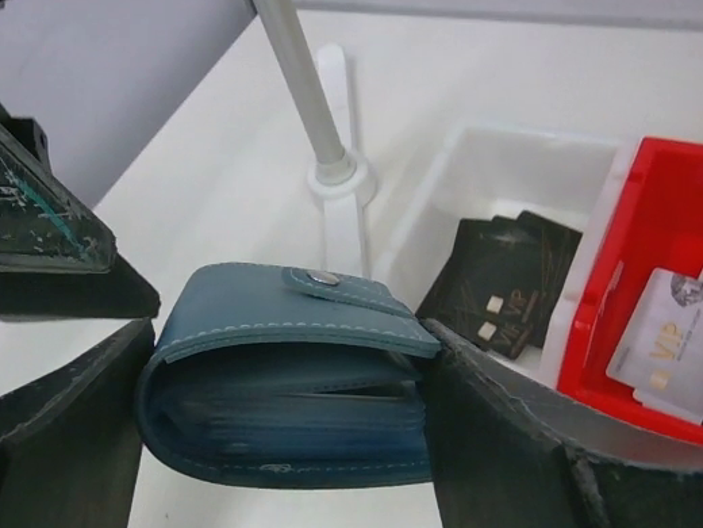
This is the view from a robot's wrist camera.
**distance camera the surface at (73,44)
A) 97.9 centimeters
B) 163.6 centimeters
C) 58.6 centimeters**
C

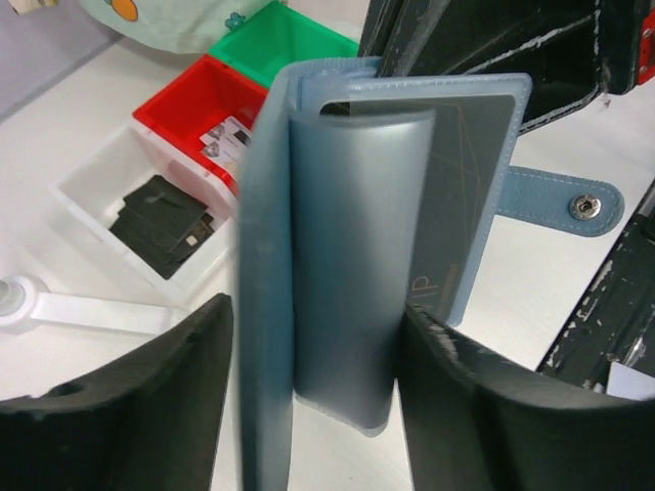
**distance camera the surface at (56,436)
A) 2.9 centimeters
B) 12.4 centimeters
C) 7.6 centimeters
D) 4.7 centimeters**
D

